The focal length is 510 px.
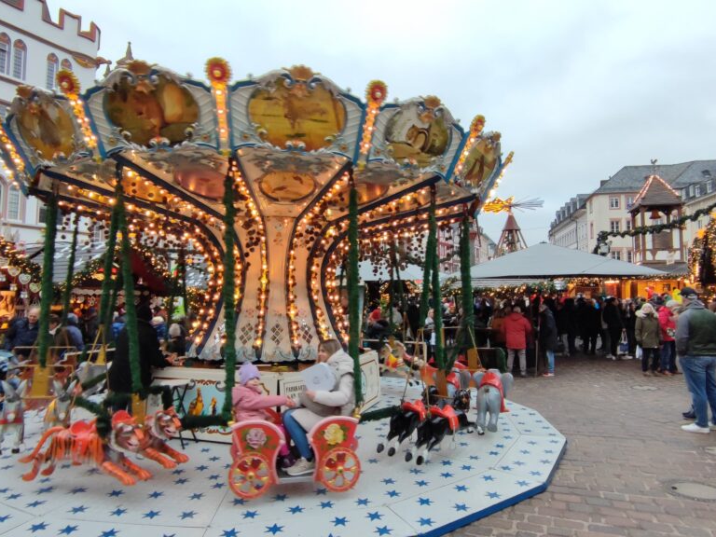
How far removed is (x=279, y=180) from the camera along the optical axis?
7.16 metres

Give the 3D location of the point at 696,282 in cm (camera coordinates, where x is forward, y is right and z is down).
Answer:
(1337, 904, 36)

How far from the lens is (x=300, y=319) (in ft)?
26.9

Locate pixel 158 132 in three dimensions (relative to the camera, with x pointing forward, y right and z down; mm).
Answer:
(5058, -1974, -1347)

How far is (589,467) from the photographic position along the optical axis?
5.42 meters

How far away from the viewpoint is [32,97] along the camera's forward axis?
533 centimetres

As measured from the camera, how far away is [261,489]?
176 inches

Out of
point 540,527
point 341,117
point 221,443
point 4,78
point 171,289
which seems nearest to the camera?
point 540,527

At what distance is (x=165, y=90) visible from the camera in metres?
4.85

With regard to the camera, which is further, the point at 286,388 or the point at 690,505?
the point at 286,388

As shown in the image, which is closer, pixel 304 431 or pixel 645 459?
pixel 304 431

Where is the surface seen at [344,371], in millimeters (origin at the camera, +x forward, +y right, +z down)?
(4932, -130, 1002)

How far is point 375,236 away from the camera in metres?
10.3

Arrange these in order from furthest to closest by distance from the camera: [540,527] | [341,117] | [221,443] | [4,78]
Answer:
[4,78], [221,443], [341,117], [540,527]

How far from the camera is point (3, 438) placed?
20.6ft

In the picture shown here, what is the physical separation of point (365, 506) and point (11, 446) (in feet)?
15.3

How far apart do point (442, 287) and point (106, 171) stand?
46.0 feet

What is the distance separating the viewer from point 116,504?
14.8 ft

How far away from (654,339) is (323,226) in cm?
794

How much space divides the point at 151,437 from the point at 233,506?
1.11 m

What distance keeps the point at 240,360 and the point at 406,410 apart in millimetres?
3137

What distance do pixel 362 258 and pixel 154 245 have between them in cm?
435

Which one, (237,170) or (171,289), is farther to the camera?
(171,289)
